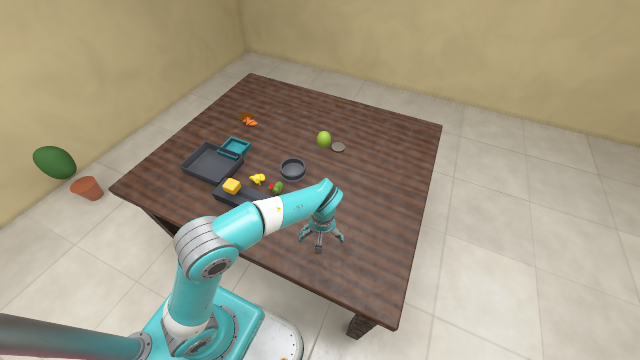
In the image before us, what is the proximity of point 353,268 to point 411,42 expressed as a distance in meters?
2.649

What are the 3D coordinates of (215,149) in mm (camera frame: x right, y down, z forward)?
(-516, -151, 1220)

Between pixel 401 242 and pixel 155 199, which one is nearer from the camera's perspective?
pixel 401 242

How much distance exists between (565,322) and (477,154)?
1.413m

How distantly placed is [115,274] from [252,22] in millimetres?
3174

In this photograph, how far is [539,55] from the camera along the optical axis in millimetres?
2281

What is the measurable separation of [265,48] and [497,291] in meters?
3.690

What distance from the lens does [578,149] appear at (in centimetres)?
244.0

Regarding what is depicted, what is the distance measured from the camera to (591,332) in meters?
1.472

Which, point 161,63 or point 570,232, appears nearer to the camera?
point 570,232

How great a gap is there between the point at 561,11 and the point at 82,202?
4178mm

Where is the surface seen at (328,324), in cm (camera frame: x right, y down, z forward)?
(5.1, 86.3, 147.5)

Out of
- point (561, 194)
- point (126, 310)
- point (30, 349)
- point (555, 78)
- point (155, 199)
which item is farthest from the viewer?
point (555, 78)

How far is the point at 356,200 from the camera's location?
1.067 metres

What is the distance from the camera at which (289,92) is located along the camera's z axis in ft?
5.129

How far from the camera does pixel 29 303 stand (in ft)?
4.978

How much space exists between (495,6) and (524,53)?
1.730ft

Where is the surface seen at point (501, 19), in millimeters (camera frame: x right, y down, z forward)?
(1626, -1438, 2212)

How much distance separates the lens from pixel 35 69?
1.704 metres

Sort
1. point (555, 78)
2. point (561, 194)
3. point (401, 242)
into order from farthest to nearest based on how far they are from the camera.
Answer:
point (555, 78) → point (561, 194) → point (401, 242)

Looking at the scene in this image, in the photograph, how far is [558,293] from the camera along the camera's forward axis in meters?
1.605

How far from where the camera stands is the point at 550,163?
7.601ft

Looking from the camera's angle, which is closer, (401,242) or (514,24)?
(401,242)
